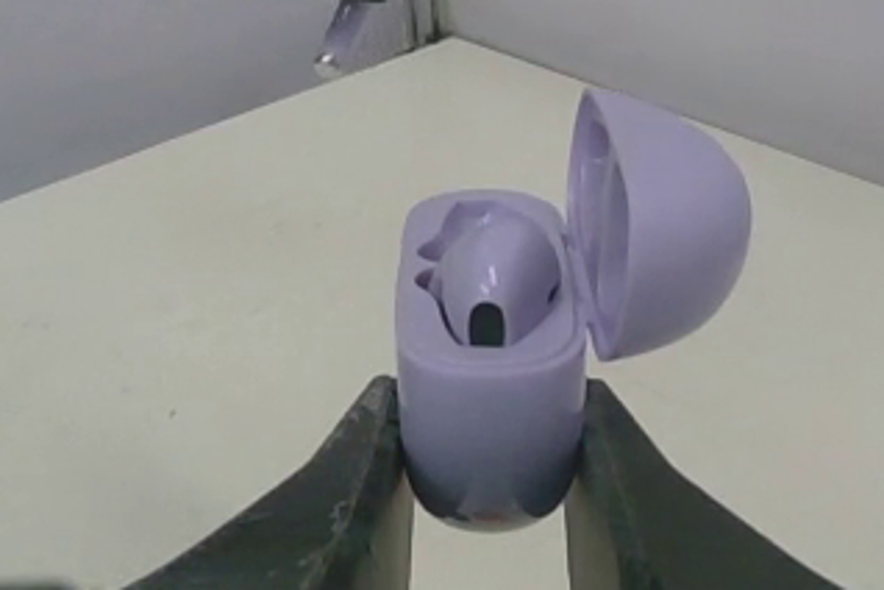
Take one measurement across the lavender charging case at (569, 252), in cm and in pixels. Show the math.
Actual size ~ 4.6 cm
Edges: (407, 453), (677, 120)
Size in pixels = sqrt((677 - 407)**2 + (453 - 120)**2) = 429 px
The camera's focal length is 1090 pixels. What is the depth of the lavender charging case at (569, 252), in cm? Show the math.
Distance from the camera = focal length * actual size / size in pixels = 1090 * 4.6 / 429 = 11.7 cm
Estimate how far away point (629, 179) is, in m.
0.108
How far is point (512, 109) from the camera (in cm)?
80.7
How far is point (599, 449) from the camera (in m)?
0.116
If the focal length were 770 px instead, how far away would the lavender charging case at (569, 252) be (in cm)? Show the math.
Distance from the camera = focal length * actual size / size in pixels = 770 * 4.6 / 429 = 8.3 cm
